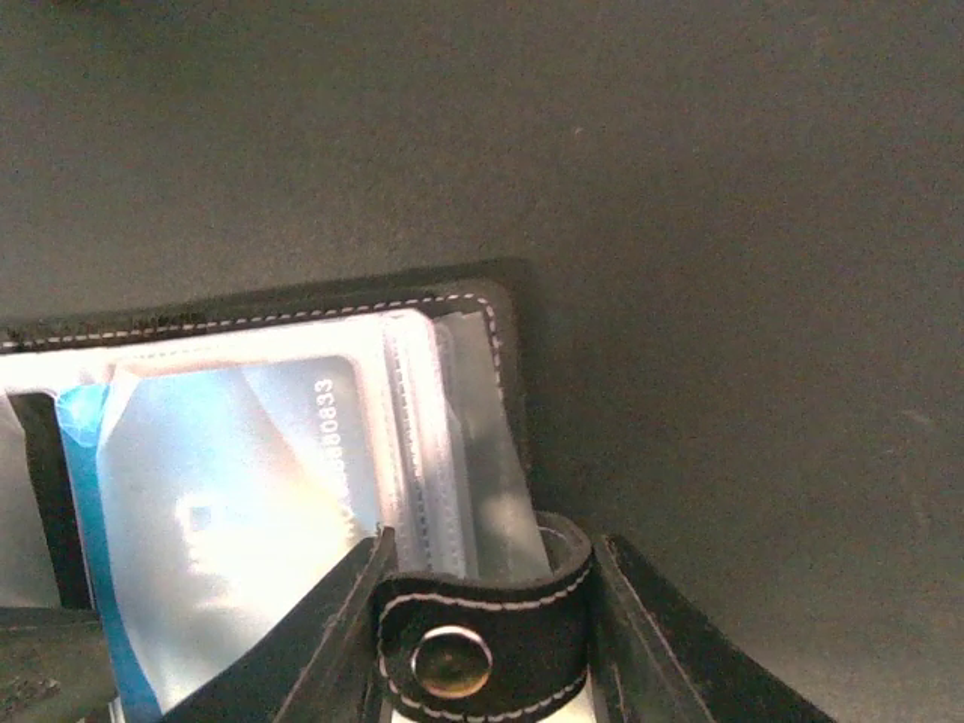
**Question:** my fingertips and the blue credit card @ 226,485: how far apart? Answer in cm. Tell me briefly.
**Answer:** About 4.8 centimeters straight-line.

